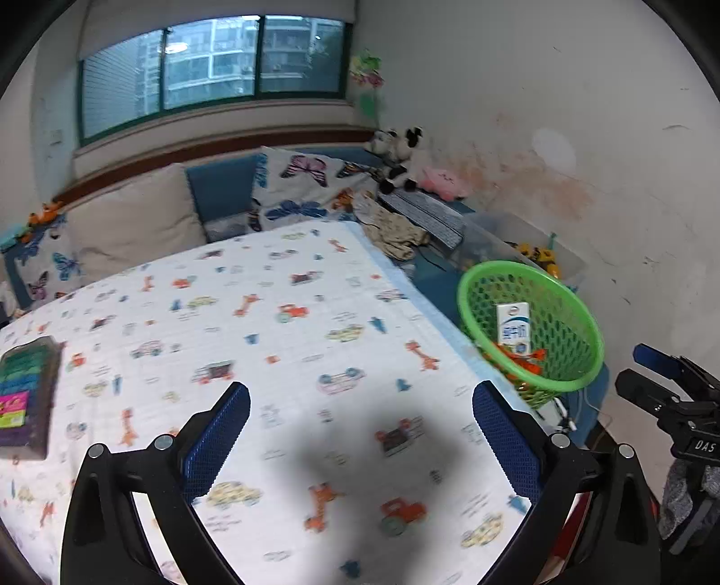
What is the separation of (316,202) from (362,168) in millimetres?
312

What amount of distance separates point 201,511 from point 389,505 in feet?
0.572

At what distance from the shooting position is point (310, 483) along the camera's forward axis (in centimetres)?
21.1

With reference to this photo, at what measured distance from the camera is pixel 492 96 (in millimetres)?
826

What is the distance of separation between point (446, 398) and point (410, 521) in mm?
145

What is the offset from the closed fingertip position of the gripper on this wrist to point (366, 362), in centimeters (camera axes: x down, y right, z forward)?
(3.2, 0.9, 19.6)

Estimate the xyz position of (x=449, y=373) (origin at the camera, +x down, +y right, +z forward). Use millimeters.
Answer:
(82, 111, 320)

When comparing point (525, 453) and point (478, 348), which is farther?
point (478, 348)

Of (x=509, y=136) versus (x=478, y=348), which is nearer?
(x=478, y=348)

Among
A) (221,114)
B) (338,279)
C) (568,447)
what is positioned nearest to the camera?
(568,447)

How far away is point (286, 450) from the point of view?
0.234m

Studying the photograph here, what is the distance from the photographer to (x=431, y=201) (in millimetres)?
1142

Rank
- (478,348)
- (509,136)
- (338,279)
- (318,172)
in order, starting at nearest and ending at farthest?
(478,348)
(338,279)
(509,136)
(318,172)

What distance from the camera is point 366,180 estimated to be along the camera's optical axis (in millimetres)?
1238

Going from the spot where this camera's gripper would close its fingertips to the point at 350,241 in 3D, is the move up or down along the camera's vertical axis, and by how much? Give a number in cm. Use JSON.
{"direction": "up", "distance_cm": 16.4}

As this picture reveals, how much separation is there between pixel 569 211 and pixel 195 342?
114.4 centimetres

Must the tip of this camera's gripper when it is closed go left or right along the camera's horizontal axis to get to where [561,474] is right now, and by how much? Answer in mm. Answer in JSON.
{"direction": "right", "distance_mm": 53}

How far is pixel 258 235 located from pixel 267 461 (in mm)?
458

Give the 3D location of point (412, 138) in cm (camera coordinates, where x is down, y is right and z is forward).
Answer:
(-80.5, 25.6, 114.2)

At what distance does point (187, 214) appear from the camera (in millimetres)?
933

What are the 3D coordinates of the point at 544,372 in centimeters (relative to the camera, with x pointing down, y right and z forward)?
(13.4, 37.2, 45.6)

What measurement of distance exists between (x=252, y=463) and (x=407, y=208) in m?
1.220

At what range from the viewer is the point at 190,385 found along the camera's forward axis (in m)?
0.270

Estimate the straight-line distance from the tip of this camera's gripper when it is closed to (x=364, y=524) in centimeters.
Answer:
16.3

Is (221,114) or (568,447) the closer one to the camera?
(568,447)

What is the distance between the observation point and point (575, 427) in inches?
21.26

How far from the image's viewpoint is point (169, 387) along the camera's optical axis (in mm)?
263
